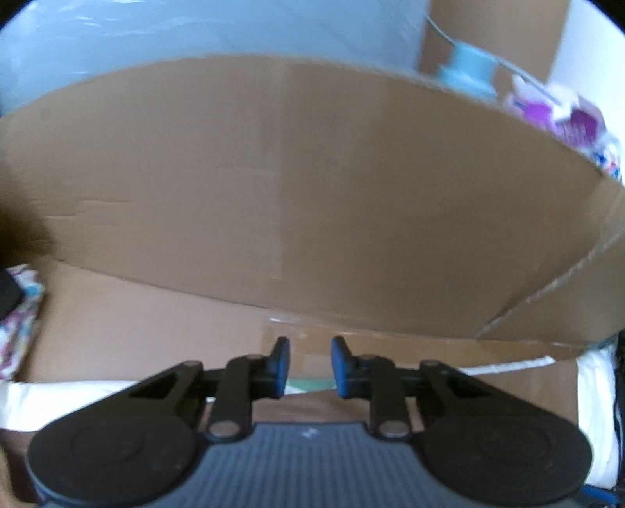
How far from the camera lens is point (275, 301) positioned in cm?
25.9

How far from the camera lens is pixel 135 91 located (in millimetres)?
120

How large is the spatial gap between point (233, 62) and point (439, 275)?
19.1 centimetres

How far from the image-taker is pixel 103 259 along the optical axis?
0.26 meters

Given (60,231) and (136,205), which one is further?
(60,231)

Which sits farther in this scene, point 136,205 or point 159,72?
point 136,205

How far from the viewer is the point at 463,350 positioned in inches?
10.11

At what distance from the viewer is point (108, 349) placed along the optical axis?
0.757ft

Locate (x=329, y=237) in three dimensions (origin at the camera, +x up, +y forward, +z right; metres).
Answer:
(0.020, 0.188, 0.014)

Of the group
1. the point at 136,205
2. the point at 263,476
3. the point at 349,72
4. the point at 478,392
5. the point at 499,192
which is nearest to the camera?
the point at 263,476

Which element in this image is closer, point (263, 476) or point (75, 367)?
point (263, 476)

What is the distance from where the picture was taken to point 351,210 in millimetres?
168

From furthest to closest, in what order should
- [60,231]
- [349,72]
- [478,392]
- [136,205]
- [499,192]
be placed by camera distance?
[60,231]
[136,205]
[499,192]
[349,72]
[478,392]

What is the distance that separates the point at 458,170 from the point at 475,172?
11 mm

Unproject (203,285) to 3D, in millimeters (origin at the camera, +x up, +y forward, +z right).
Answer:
(-16, 260, -98)

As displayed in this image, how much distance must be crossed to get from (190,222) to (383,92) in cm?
15.6

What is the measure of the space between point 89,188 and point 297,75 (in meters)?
0.19

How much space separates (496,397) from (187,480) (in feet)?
0.26

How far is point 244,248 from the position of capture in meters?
0.21

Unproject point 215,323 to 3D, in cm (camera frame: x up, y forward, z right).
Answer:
(-5.3, 26.2, -8.8)

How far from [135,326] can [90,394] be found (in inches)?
3.44

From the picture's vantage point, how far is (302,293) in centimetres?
24.2

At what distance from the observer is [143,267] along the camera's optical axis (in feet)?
0.84
